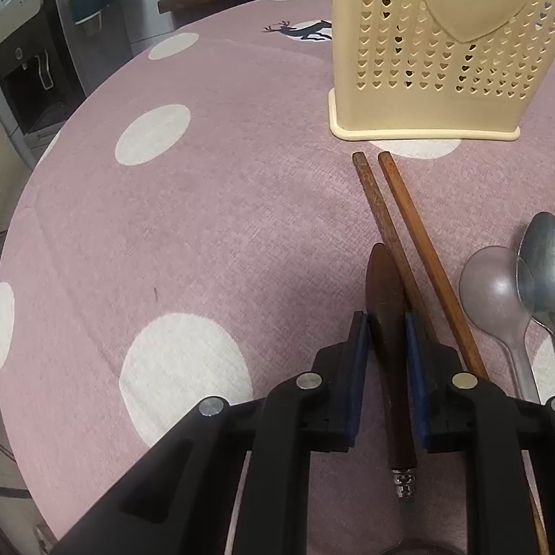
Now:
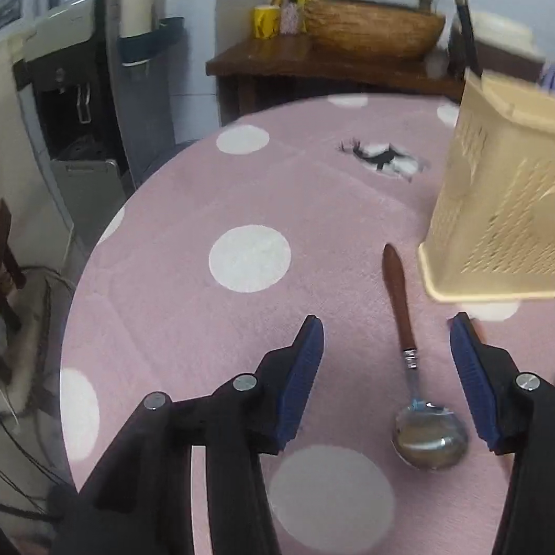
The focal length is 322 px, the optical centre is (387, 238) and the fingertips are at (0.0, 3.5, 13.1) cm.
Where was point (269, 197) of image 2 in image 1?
[184, 80]
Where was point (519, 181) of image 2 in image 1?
out of view
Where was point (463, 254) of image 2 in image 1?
[351, 60]
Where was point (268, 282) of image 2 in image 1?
[162, 149]
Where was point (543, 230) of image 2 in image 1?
[452, 18]
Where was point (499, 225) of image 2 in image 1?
[381, 12]
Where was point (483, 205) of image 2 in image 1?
out of view
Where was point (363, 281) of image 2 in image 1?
[259, 129]
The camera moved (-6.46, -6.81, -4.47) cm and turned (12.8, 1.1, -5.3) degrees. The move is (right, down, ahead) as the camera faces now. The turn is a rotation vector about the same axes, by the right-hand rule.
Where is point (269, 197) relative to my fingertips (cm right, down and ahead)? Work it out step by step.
Same point in image 1: (184, 80)
Lens distortion: too large to triangulate
Estimated depth ≈ 29.3 cm
Right of the camera ≈ -11.3 cm
Down from the camera ≈ -4.0 cm
From the fingertips = (right, down, depth) - fingertips = (-11.3, -4.0, 29.3) - (0.0, 3.5, 13.1) = (-11.3, -7.5, 16.2) cm
If I closed now, would that point be between the fingertips? no
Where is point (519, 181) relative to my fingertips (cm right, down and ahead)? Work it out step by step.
Same point in image 1: out of view, so can't triangulate
Estimated depth ≈ 16.1 cm
Right of the camera ≈ 7.1 cm
Down from the camera ≈ -3.1 cm
From the fingertips = (right, down, depth) - fingertips = (7.1, -3.1, 16.1) - (0.0, 3.5, 13.1) = (7.1, -6.6, 3.0) cm
If I closed now, would that point be between the fingertips? no
